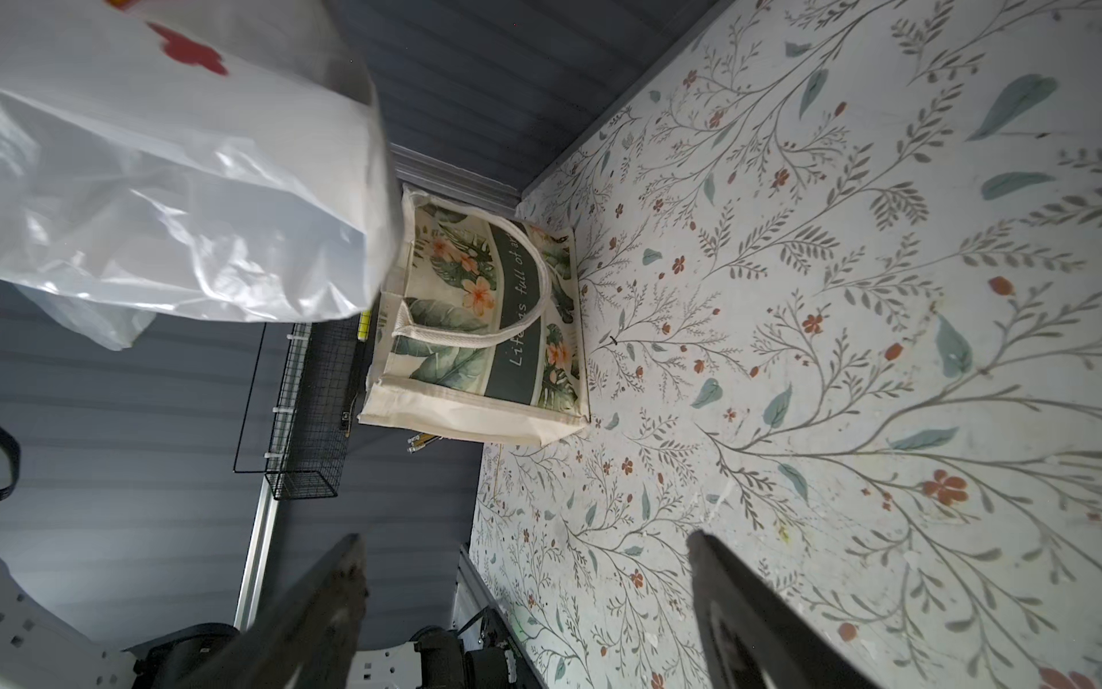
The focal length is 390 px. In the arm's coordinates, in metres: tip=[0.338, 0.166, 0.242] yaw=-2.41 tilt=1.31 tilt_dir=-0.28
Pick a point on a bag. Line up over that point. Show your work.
Bag: pixel (476, 371)
Where the gripper would land: (949, 553)
Gap right in the image ≈ -0.278 m
Gap up in the image ≈ 0.168 m
Image right, in the arm's axes = (cos(yaw), sin(yaw)) = (cos(-2.41), sin(-2.41)) = (-0.744, -0.668)
Image up, in the arm's axes = (-sin(yaw), cos(yaw)) = (0.668, -0.744)
Move = gap right × image right + gap up × image up = -0.278 × (-0.744, -0.668) + 0.168 × (0.668, -0.744) = (0.319, 0.061) m
Goal = tip + move = (0.338, 0.166) + (0.319, 0.061) = (0.657, 0.227) m
Length of the move = √(0.319² + 0.061²) = 0.325 m
Lined up already (within 0.02 m)? 0.325 ≥ 0.02, so no
